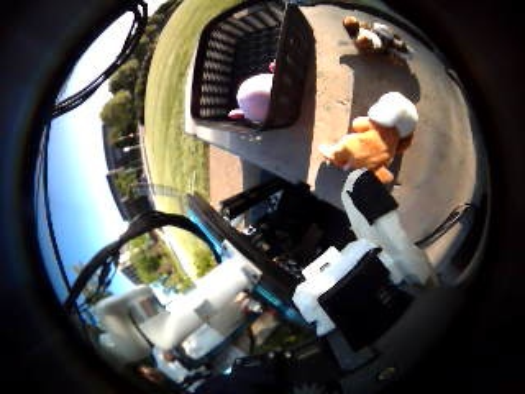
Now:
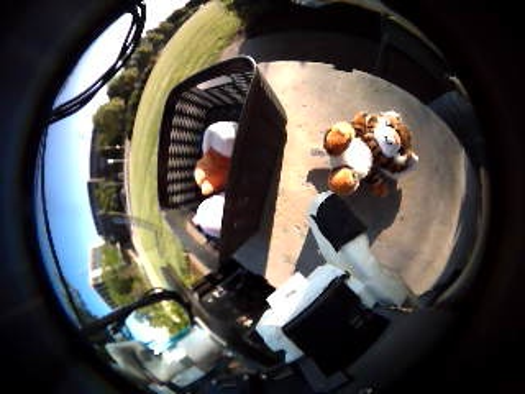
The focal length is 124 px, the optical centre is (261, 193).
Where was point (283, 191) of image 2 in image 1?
[320, 73]
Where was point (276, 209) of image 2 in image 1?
[316, 90]
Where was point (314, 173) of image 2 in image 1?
[344, 57]
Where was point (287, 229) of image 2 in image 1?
[331, 106]
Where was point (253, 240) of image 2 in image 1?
[294, 133]
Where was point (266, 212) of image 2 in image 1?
[307, 95]
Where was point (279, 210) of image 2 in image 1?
[320, 90]
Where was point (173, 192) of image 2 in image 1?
[205, 105]
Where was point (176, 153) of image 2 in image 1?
[210, 68]
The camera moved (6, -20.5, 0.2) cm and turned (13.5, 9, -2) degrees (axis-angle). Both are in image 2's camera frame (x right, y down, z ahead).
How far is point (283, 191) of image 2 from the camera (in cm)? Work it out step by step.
In image 1: (320, 73)
Lens distortion: too large to triangulate
Depth ≈ 25.7 cm
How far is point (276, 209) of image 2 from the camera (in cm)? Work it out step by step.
In image 1: (316, 90)
Lens distortion: too large to triangulate
Depth ≈ 27.2 cm
